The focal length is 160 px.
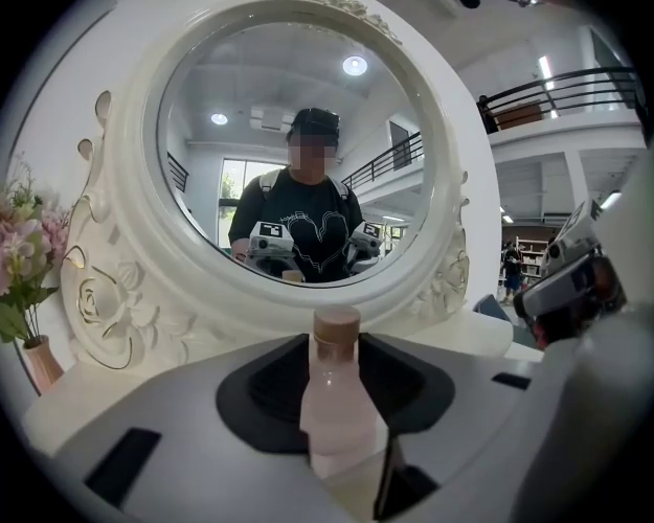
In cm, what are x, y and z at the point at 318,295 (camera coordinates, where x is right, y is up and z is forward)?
(-0.9, -3.5, 15.9)

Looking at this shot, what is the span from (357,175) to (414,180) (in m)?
2.071

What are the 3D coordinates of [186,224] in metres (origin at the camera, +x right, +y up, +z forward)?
(-0.127, 0.033, 0.114)

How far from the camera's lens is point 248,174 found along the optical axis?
4.695 meters

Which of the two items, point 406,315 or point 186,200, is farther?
point 186,200

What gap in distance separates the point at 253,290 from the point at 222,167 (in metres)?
6.176

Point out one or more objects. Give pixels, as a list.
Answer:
- bottle (337, 406)

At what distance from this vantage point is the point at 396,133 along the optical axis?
10.967 feet

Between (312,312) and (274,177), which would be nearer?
(312,312)

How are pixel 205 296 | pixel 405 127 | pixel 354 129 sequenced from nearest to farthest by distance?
pixel 205 296, pixel 405 127, pixel 354 129

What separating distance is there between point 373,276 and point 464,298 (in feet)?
0.916

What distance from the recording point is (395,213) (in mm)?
5096

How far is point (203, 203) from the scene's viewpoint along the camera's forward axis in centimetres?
422.7

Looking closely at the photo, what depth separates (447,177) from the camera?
9.20 inches

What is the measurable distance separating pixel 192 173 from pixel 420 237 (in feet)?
20.978

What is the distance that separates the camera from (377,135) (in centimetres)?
359.6

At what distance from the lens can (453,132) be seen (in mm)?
224

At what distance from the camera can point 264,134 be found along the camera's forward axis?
4179mm
